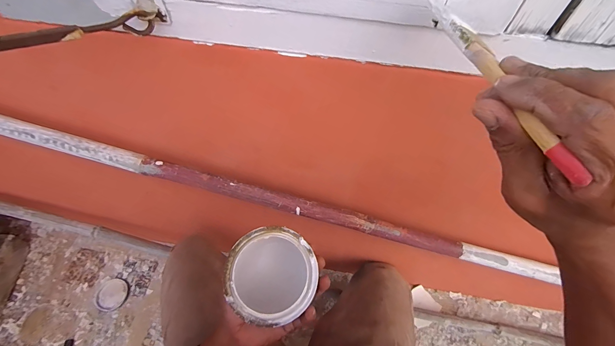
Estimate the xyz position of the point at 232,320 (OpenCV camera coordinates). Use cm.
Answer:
(-10.0, 19.9, 39.4)

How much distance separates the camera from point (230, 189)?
0.500 meters

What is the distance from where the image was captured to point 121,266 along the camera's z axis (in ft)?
3.009

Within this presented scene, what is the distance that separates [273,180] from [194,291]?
45.3 centimetres

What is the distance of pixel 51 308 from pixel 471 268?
1.270 meters

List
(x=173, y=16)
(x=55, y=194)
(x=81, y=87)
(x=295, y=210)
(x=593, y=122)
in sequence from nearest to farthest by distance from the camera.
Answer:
1. (x=593, y=122)
2. (x=173, y=16)
3. (x=295, y=210)
4. (x=81, y=87)
5. (x=55, y=194)

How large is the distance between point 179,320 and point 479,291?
33.61 inches

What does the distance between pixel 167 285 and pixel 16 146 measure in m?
0.951

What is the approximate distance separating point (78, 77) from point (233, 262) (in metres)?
0.543

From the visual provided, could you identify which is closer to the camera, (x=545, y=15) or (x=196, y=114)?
(x=545, y=15)

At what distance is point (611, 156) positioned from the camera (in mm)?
136

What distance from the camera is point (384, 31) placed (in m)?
0.286

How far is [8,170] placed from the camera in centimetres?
112.8

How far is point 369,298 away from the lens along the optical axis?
26.46 inches

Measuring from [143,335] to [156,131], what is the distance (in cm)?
57.1

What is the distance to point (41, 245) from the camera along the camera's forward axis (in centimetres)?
95.4

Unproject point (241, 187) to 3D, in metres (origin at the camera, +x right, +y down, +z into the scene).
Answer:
(-0.114, 0.025, 0.501)

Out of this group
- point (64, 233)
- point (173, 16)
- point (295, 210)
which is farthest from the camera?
point (64, 233)

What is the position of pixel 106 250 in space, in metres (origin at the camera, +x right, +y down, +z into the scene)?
(-0.657, 0.251, 0.955)

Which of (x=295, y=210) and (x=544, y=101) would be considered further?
(x=295, y=210)

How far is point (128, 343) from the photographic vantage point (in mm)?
806

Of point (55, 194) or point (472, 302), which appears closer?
point (472, 302)

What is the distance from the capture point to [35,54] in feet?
1.619
